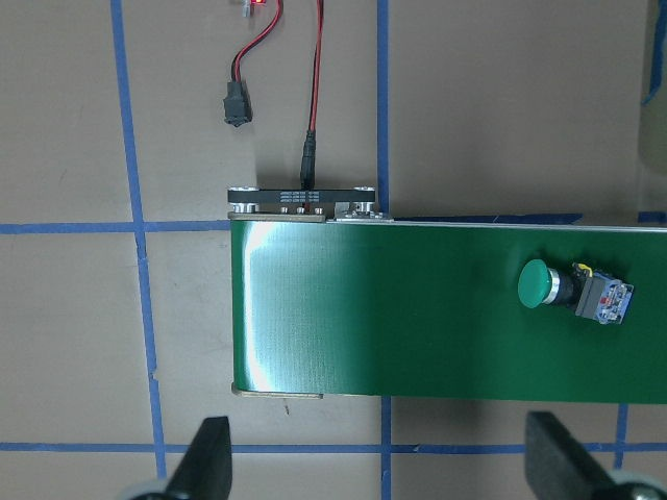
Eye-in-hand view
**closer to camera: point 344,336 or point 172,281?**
Point 344,336

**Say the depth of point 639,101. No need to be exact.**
44 centimeters

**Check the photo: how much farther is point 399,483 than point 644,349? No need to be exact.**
11 centimeters

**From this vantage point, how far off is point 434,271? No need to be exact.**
40 centimeters

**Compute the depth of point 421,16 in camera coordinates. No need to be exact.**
43 centimeters

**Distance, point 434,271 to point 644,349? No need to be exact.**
19 centimeters

